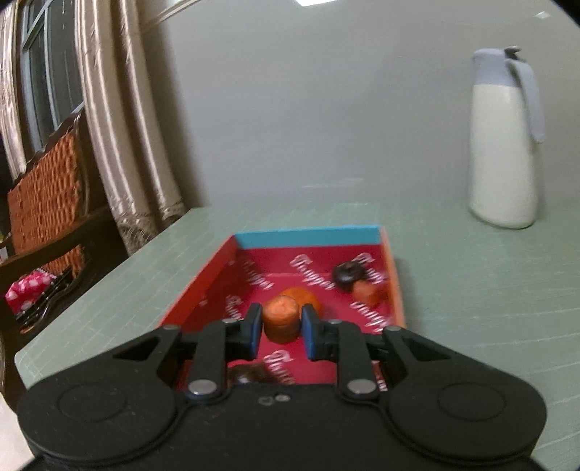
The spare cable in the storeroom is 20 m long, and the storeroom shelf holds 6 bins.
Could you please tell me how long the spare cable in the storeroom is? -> The spare cable in the storeroom is 20 m long.
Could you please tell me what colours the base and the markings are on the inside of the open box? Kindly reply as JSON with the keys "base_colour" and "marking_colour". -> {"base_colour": "red", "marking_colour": "white"}
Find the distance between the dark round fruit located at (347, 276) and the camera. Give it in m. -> Around 0.258 m.
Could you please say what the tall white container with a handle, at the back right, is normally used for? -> It is normally used for holding and pouring drinks.
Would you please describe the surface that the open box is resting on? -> The box is resting on a pale grey-green tabletop.
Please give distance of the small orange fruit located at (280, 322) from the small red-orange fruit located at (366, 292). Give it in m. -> Just about 0.125 m.
